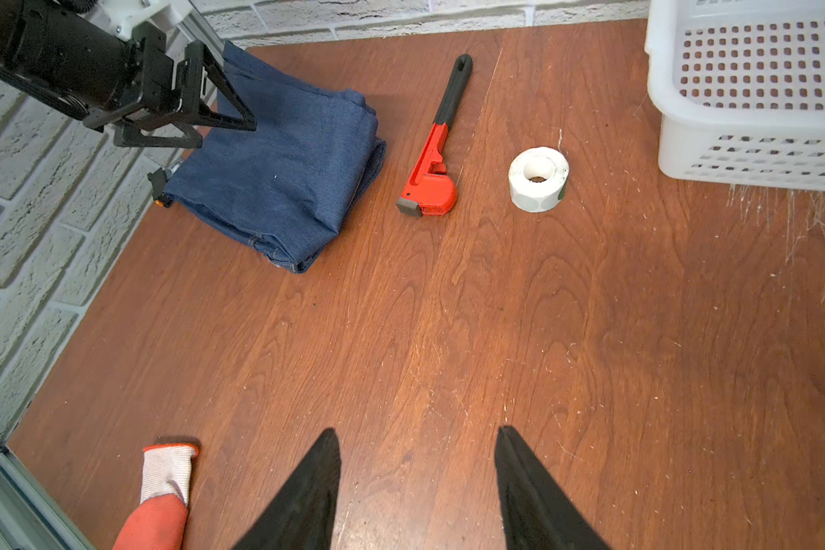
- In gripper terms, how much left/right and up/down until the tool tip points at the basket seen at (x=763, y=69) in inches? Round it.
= 13 right, 4 up
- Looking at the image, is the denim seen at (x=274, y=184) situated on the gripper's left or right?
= left
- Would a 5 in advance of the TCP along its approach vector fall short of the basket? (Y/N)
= Y
